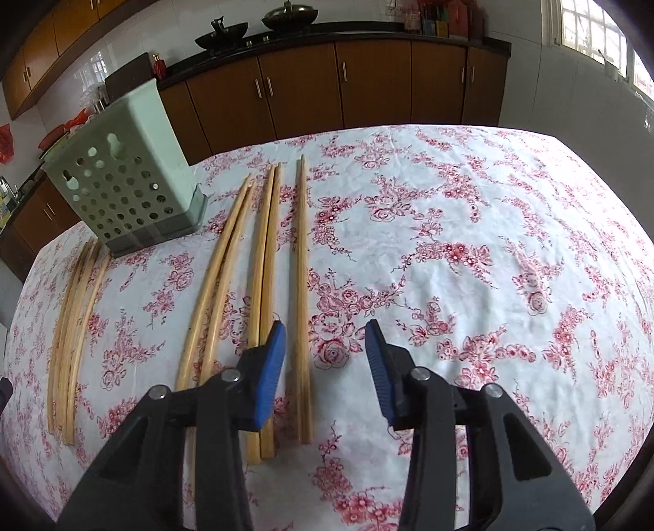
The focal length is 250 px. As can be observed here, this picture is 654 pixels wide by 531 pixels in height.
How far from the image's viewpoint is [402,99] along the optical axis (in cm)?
113.5

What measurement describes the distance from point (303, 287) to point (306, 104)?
1276 millimetres

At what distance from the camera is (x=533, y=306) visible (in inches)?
5.09

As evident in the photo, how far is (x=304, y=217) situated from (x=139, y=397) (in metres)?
0.186

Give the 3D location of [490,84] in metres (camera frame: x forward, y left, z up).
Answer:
(1.023, -1.058, 1.169)

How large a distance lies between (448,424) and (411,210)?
17.3cm

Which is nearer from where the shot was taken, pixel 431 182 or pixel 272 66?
pixel 431 182

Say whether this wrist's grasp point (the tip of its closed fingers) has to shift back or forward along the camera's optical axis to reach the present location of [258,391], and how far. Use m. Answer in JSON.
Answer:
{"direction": "back", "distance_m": 0.055}

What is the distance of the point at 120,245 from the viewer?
0.661 ft

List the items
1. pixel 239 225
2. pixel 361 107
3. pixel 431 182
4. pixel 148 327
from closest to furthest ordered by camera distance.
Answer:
pixel 148 327, pixel 239 225, pixel 431 182, pixel 361 107

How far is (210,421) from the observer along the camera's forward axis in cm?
5.5

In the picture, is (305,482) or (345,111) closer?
(305,482)

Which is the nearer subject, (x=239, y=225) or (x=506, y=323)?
(x=506, y=323)

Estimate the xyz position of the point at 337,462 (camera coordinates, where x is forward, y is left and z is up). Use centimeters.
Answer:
(9.7, -0.6, -9.7)

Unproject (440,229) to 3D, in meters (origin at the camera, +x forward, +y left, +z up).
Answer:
(0.182, -0.089, 0.029)

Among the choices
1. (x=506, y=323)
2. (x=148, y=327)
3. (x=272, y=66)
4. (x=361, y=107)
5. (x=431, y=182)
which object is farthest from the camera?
(x=361, y=107)

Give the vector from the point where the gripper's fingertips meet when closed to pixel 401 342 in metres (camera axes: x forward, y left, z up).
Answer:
(0.004, -0.041, -0.006)

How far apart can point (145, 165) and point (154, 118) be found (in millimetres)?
39

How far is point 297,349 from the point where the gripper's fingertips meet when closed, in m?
0.020

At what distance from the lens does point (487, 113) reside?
3.955 feet

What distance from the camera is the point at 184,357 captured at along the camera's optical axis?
13.5 cm

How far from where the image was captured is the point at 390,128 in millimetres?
301

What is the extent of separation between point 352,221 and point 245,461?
7.13 inches

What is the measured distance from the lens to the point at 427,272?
0.519 ft

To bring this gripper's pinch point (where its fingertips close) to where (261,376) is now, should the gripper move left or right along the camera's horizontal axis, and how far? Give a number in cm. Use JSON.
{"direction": "left", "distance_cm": 2.4}

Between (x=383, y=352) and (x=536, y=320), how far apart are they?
12.4 cm

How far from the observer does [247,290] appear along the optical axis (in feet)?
0.542
